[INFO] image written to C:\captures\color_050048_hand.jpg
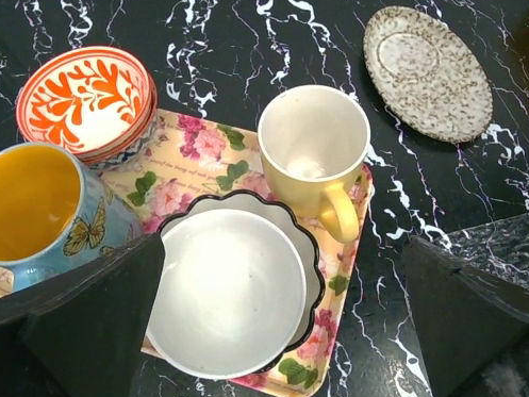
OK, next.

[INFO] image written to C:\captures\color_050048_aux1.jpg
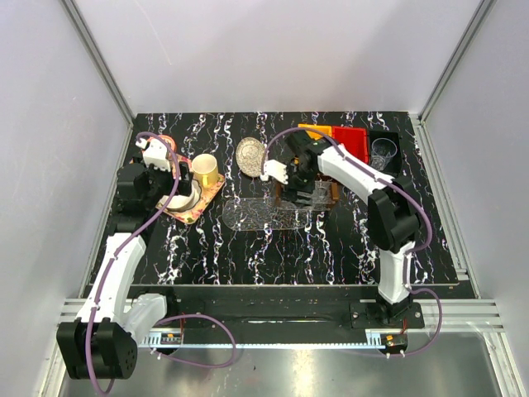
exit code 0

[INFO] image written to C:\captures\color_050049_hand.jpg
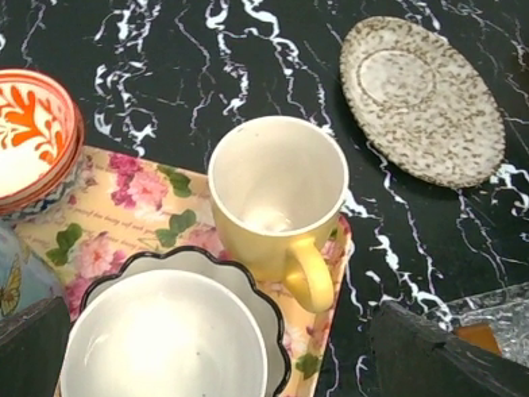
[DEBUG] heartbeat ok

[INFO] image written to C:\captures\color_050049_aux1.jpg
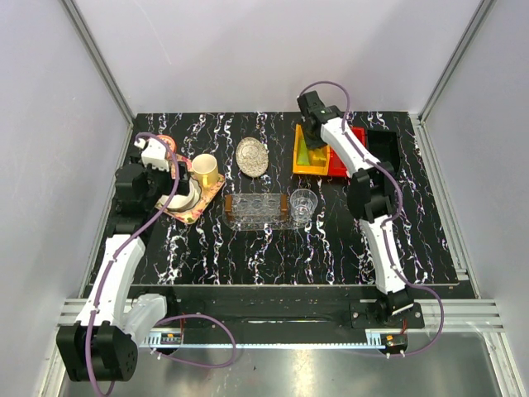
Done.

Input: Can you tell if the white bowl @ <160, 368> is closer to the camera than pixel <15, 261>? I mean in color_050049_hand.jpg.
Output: No.
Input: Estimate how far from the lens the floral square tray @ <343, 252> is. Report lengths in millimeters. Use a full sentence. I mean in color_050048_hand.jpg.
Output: The floral square tray @ <343, 252> sits 361 mm from the camera.
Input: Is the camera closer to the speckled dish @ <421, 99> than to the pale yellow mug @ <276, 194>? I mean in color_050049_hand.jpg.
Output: No.
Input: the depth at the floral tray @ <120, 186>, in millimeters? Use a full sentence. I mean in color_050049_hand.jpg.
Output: The z-distance from the camera to the floral tray @ <120, 186> is 418 mm.
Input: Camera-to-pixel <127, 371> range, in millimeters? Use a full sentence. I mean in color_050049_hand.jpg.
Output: Pixel <127, 371> lies at roughly 316 mm from the camera.
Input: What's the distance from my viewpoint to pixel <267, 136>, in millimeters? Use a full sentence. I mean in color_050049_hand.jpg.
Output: The z-distance from the camera to pixel <267, 136> is 331 mm.
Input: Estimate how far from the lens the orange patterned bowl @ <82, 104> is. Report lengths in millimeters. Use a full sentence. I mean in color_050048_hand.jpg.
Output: The orange patterned bowl @ <82, 104> appears at a camera distance of 405 mm.
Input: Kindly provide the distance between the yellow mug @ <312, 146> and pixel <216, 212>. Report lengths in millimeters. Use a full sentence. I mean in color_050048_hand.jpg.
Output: In the real scene, the yellow mug @ <312, 146> and pixel <216, 212> are separated by 111 mm, point to point.
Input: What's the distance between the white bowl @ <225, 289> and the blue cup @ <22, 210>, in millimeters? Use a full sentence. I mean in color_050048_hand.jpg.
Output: Measured in 3D, the distance from the white bowl @ <225, 289> to the blue cup @ <22, 210> is 168 mm.
